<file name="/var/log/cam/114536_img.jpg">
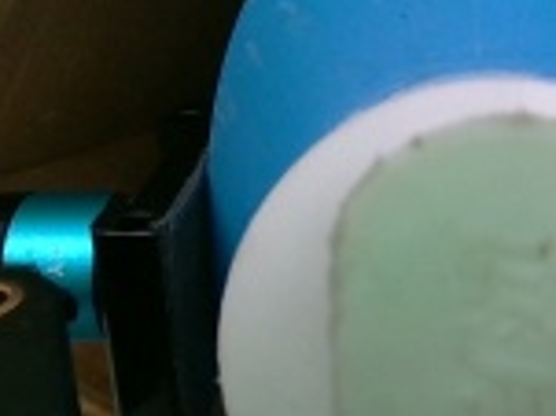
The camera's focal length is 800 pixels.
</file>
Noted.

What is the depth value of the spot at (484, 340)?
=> 6.0 centimeters
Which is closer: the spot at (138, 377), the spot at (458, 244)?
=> The spot at (458, 244)
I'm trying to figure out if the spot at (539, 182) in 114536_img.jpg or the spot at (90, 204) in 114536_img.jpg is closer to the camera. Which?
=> The spot at (539, 182) in 114536_img.jpg
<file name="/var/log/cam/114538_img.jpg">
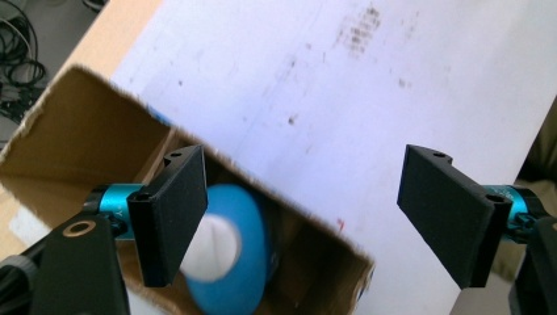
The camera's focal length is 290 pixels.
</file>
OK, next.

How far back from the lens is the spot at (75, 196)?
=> 23.0 centimeters
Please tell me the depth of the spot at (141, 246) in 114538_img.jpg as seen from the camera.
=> 7.3 centimeters
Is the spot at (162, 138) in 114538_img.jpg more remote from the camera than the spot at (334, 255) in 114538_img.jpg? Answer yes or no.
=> Yes
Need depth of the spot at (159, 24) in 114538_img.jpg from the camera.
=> 38.8 centimeters
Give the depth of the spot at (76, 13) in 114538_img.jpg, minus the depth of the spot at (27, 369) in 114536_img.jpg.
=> 111.9 centimeters
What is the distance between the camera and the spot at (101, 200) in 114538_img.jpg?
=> 7.7 centimeters
